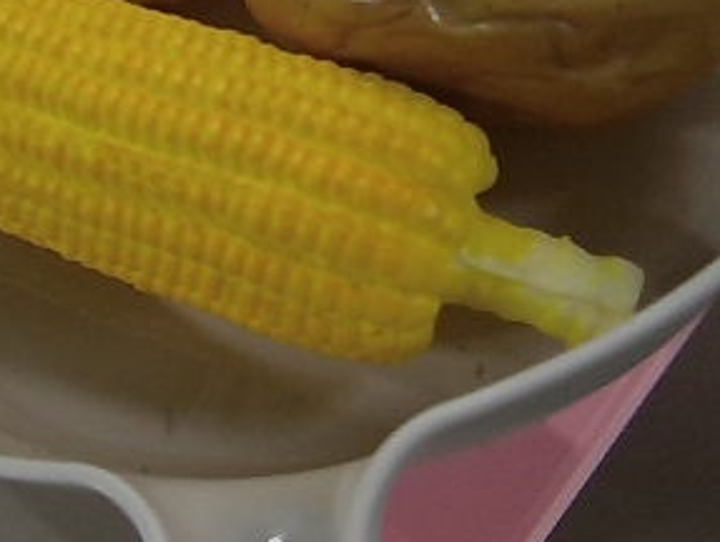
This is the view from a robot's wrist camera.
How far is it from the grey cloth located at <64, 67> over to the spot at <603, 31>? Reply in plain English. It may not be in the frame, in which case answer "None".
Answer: None
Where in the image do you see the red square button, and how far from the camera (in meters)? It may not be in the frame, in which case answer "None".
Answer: None
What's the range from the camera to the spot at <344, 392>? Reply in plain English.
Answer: About 0.20 m.
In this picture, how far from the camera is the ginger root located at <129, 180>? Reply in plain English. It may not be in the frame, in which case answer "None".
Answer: None
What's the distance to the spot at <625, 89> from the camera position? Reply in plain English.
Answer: Looks like 0.18 m.
